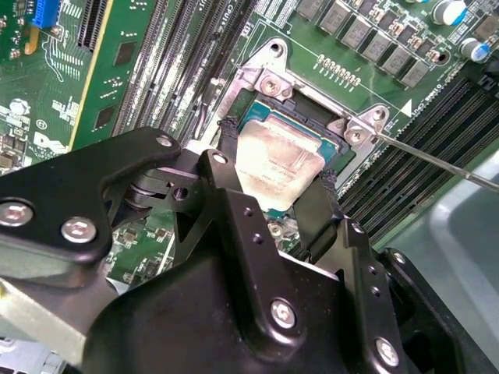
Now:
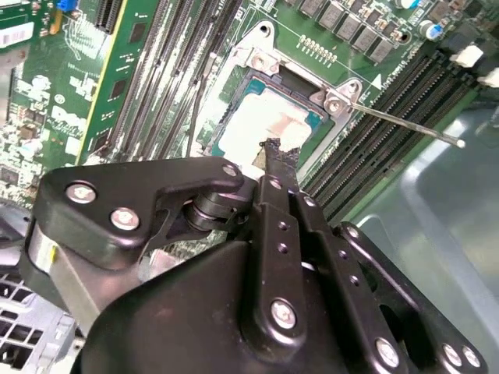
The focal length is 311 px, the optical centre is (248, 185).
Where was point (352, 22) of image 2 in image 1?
[382, 40]
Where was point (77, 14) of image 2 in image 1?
[58, 30]
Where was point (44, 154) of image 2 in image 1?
hidden
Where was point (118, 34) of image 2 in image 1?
[100, 57]
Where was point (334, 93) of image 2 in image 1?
[356, 121]
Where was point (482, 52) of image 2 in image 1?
out of view
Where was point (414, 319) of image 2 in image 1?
on the gripper
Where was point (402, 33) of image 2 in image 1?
[440, 52]
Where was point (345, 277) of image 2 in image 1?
on the gripper
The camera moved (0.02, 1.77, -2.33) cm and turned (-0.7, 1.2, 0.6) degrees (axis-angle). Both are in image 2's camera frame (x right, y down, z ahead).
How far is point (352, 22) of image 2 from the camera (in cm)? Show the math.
Match in image 1: (382, 40)
Lens distortion: small
With the camera's turn undone = (382, 40) rotated by (0.7, -1.2, -0.6) degrees = (374, 35)
Shift in x = 374 - 352 = 22 px
Pixels from centre = 374 - 248 = 126 px
Depth = (focal length · move right - pixels from centre · move ahead) / shift = (311 · 0.02 - 126 · (-2.33)) / 22 = (6.22 - (-293.58)) / 22 = 299.8 / 22 = 13.6 cm
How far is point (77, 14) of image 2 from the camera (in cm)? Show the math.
Match in image 1: (58, 30)
Lens distortion: small
With the camera's turn undone = (58, 30) rotated by (0.7, -1.2, -0.6) degrees = (46, 25)
Shift in x = 46 - 77 = -31 px
Pixels from centre = 46 - 248 = -202 px
Depth = (focal length · move right - pixels from centre · move ahead) / shift = (311 · 0.02 - (-202) · (-2.33)) / (-31) = (6.22 - 470.66) / (-31) = -464.44 / (-31) = 15.0 cm
